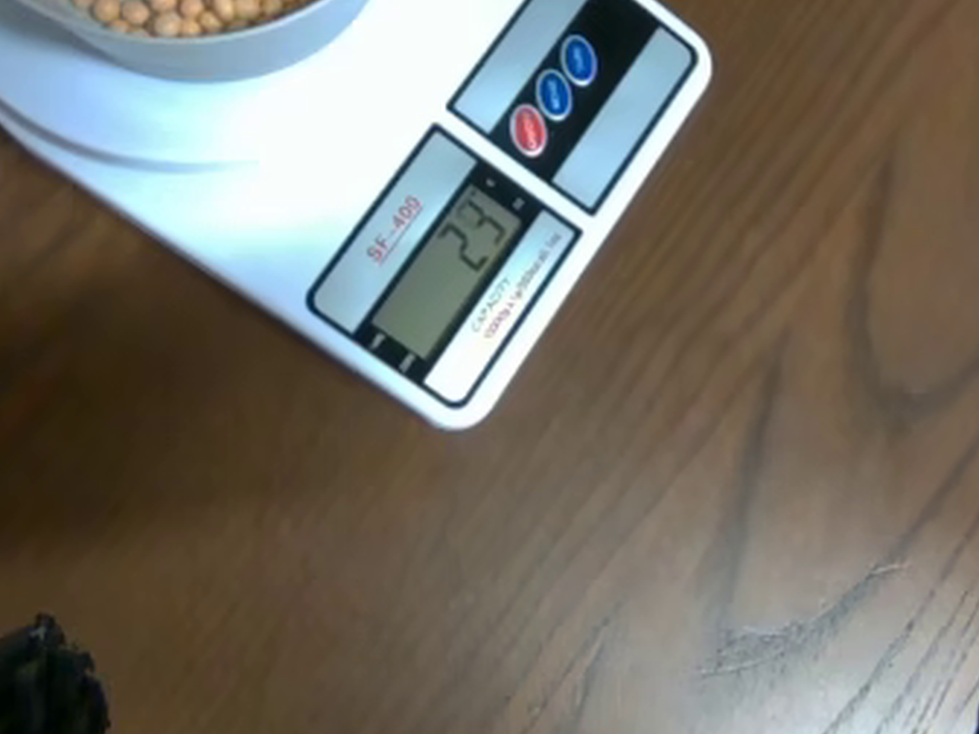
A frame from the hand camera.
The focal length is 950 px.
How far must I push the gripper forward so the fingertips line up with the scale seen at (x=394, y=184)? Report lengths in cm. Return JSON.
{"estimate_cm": 20.1}
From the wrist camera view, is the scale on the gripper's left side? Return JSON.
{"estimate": true}
